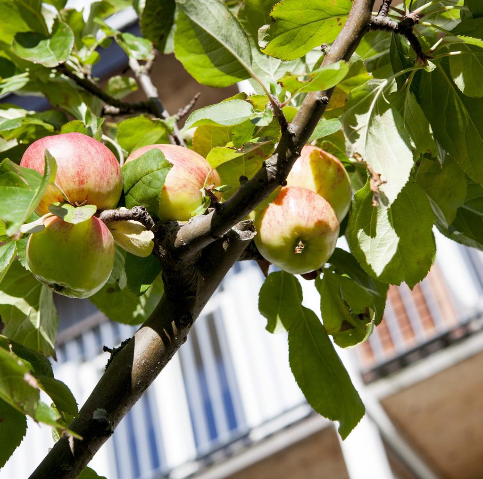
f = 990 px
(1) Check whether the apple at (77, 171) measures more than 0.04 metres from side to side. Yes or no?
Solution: Yes
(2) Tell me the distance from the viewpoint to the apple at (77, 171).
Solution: Depth: 70.3 centimetres.
